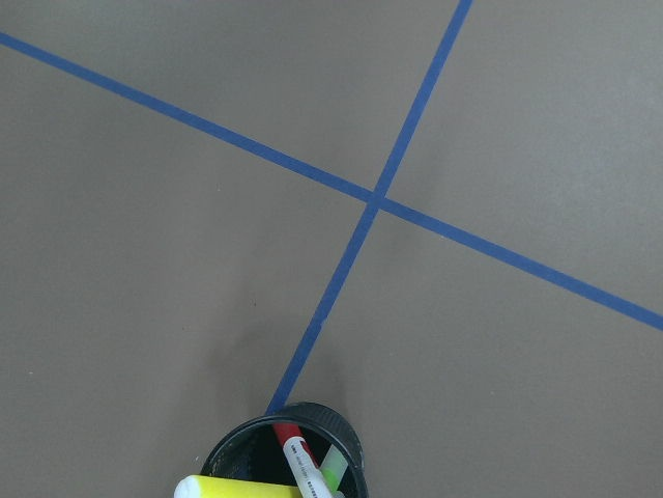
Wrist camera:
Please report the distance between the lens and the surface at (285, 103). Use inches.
Somewhere near 15.6 inches.
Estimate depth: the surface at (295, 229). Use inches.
14.8 inches from the camera.
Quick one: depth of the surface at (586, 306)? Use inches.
I'd say 13.7 inches.
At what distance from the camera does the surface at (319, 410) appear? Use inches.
About 12.9 inches from the camera.
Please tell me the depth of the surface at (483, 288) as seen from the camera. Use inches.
14.0 inches.
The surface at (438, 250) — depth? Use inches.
Its depth is about 14.3 inches.
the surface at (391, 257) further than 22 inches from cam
No
